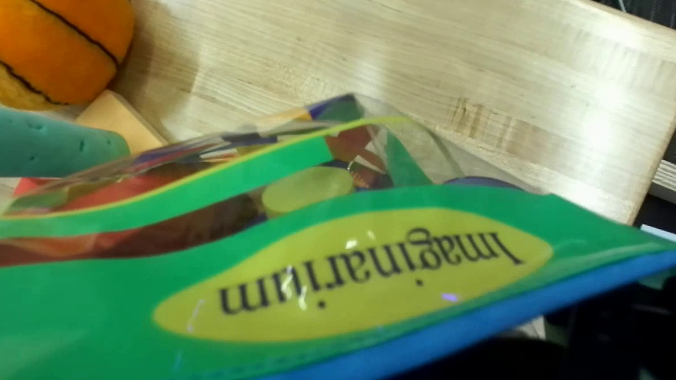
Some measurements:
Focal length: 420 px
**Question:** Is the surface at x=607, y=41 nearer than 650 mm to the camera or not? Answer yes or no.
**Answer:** Yes.

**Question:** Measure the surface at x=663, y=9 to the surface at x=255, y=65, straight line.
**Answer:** Looks like 1245 mm.

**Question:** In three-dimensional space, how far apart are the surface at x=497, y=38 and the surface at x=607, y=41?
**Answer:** Around 79 mm.

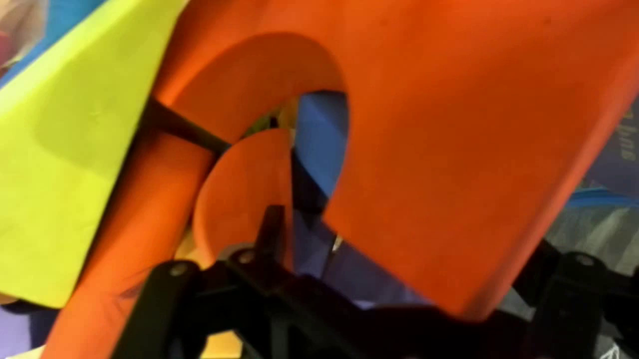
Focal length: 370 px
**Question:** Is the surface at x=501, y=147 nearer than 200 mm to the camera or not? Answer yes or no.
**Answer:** Yes.

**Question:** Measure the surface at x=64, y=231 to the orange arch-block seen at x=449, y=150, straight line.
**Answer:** Looks like 157 mm.

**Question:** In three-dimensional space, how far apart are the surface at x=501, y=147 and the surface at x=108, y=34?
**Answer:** Around 124 mm.

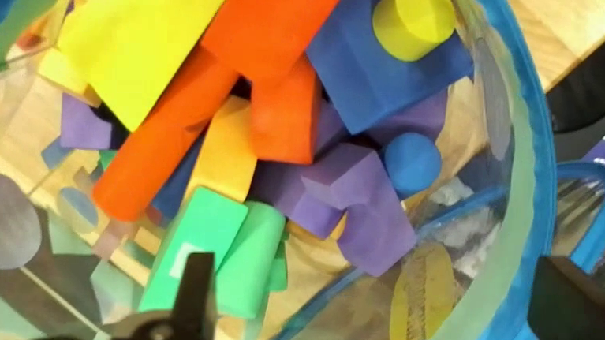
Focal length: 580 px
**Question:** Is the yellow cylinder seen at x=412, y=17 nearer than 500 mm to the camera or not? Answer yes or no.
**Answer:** Yes.

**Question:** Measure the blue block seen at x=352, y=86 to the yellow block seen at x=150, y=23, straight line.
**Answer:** Looks like 122 mm.

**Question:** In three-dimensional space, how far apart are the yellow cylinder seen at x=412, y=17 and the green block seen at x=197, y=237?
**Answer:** Around 190 mm.

